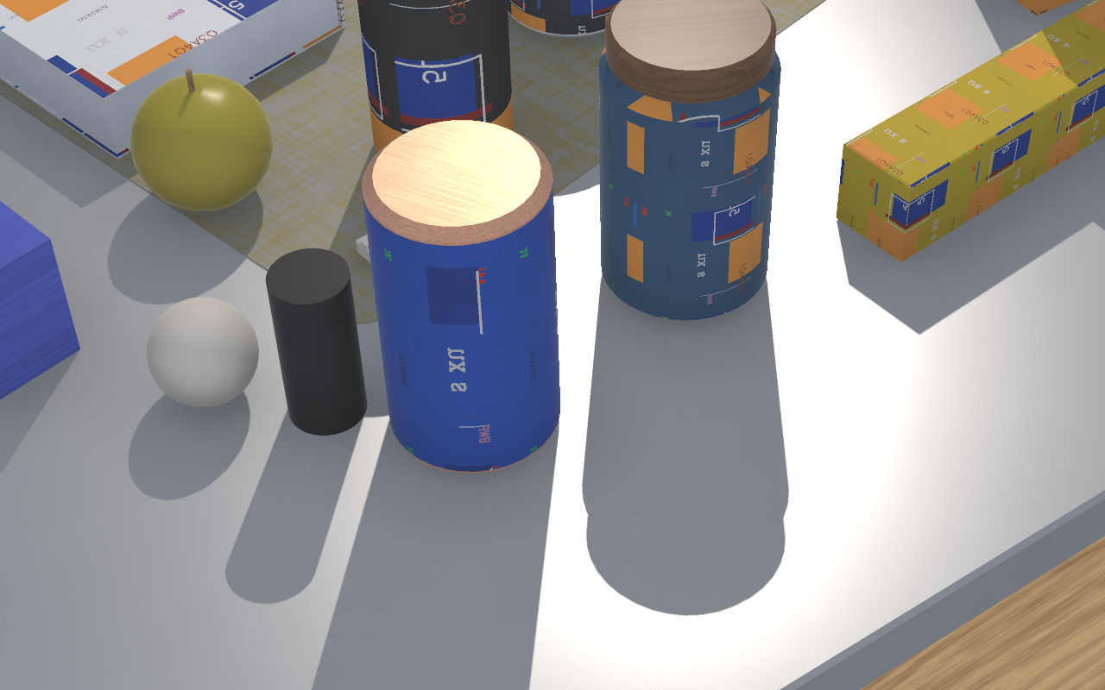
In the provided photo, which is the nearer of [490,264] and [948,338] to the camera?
[490,264]

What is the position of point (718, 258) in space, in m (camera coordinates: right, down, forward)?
(0.065, -0.034, 0.761)

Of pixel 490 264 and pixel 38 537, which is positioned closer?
pixel 490 264

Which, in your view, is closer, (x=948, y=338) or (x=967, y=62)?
(x=948, y=338)

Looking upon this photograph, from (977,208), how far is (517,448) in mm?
240

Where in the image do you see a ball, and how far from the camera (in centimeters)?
(202, 352), 73.2 centimeters

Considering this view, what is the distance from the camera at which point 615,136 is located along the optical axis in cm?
73.5

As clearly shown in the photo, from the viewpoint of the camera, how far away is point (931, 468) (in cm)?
72.9

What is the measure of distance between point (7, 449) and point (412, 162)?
0.205 meters

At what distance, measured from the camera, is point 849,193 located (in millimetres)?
817

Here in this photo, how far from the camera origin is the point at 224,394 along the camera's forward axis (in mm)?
743

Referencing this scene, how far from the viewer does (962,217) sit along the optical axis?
0.824m

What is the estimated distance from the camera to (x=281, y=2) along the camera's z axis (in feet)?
2.973

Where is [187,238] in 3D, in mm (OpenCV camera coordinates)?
(-156, -46, 835)

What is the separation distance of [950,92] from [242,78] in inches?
12.82

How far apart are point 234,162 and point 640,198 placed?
0.182m

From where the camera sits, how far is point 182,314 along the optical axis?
0.738 m

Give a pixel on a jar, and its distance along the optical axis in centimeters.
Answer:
[687,153], 72.2 centimeters

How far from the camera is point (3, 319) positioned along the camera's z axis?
748mm
